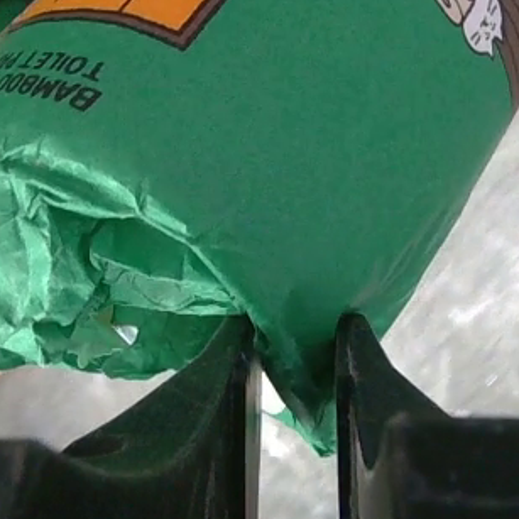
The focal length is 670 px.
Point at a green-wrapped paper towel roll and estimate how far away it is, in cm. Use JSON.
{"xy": [245, 112], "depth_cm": 11.7}
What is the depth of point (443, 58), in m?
0.143
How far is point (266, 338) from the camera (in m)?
0.124
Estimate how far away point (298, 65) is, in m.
0.123
